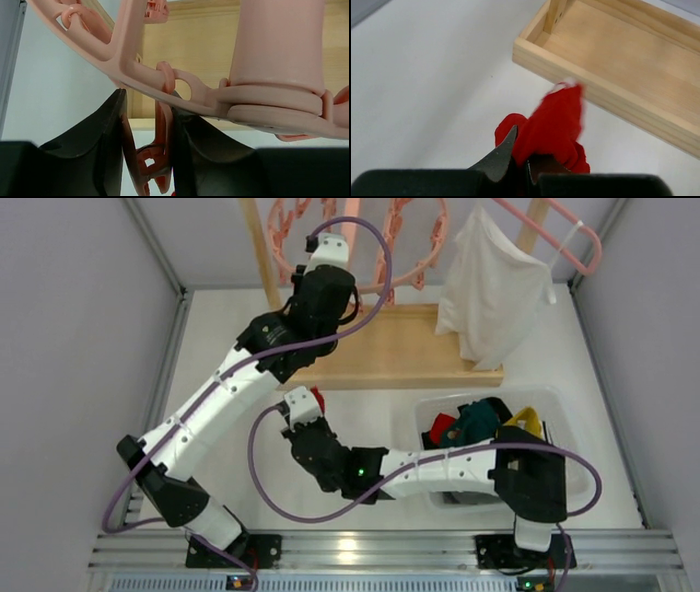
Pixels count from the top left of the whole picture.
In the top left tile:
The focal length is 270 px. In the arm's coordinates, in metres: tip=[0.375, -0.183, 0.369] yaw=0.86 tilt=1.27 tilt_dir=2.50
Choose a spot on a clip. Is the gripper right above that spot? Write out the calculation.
Clip: at (151, 164)
Going straight down, the gripper lands at: (146, 96)
Gap right in the picture ≈ 0.007 m
Gap up in the picture ≈ -0.036 m
Picture right, in the arm's axes = (cos(yaw), sin(yaw)) = (cos(0.86), sin(0.86)) = (0.652, 0.758)
Picture up, in the arm's axes = (-sin(yaw), cos(yaw)) = (-0.758, 0.652)
Move = gap right × picture right + gap up × picture up = 0.007 × (0.652, 0.758) + (-0.036) × (-0.758, 0.652) = (0.032, -0.018) m
Target = tip + move = (0.375, -0.183) + (0.032, -0.018) = (0.407, -0.201) m
Length of the move = √(0.032² + (-0.018)²) = 0.037 m
Lined up (within 0.02 m)? 0.037 ≥ 0.02, so no
